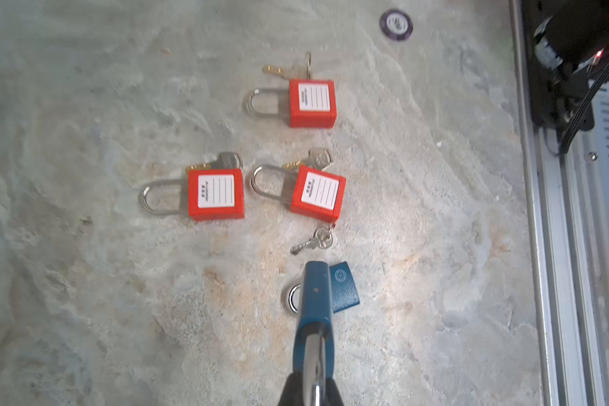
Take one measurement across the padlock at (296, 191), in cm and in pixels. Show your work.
True span ≈ 4.2 cm
Opposite edges: (291, 211), (304, 165)
Apparent span = √((304 − 291)² + (211 − 165)²) = 48 px
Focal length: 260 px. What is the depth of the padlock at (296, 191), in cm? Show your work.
Distance from the camera = focal length × true span ÷ apparent span = 260 × 4.2 ÷ 48 = 22.8 cm
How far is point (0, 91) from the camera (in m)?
0.241
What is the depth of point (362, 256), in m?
0.252
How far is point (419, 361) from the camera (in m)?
0.239
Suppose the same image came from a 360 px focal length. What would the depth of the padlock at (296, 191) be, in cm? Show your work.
Distance from the camera = focal length × true span ÷ apparent span = 360 × 4.2 ÷ 48 = 31.5 cm
